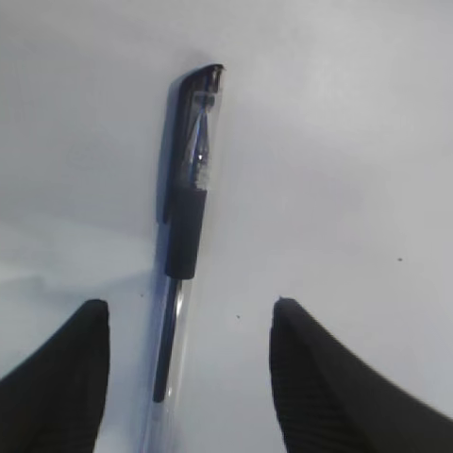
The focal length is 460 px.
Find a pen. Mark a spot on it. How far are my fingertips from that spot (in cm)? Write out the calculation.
Where the fingertips would meet: at (191, 333), depth ≈ 12.0 cm
Pen: at (199, 93), depth ≈ 14.0 cm
Ahead = object depth - fingertip depth = 14.0 - 12.0 = 2.0 cm
Right of the fingertips ≈ 0.3 cm
Down from the fingertips ≈ -6.7 cm
Straight-line distance = √(ahead² + right² + down²) = √(2.0² + 0.3² + (-6.7)²) = 7.0 cm
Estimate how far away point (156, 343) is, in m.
0.164
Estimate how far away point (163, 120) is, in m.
0.149
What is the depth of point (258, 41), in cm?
15.0
